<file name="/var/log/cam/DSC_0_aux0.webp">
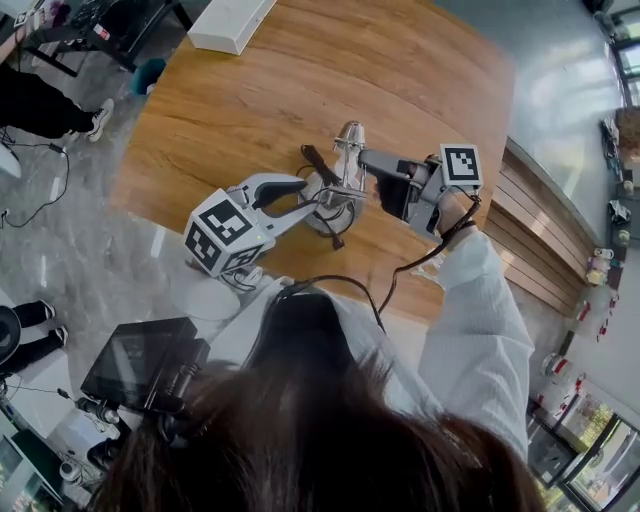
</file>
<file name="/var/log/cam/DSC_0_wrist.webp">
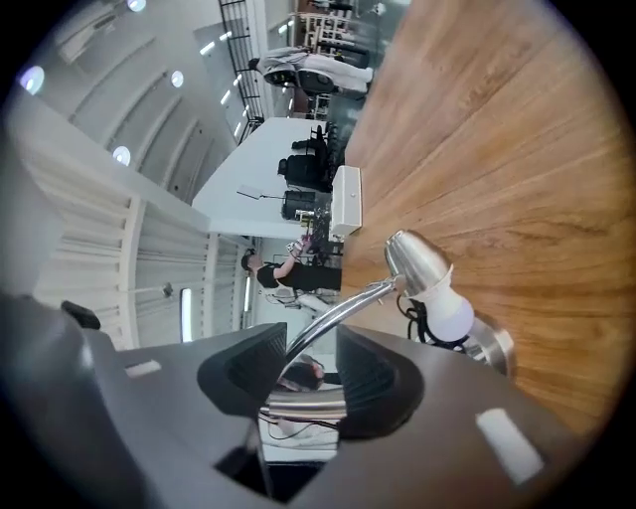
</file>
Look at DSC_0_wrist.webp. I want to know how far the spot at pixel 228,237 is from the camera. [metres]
About 3.33 meters

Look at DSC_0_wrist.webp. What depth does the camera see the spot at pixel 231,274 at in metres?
About 4.23 meters

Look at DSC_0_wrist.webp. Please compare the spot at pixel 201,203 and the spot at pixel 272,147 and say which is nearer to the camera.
The spot at pixel 201,203

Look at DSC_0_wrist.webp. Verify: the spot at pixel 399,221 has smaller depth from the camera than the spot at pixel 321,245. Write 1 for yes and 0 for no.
1

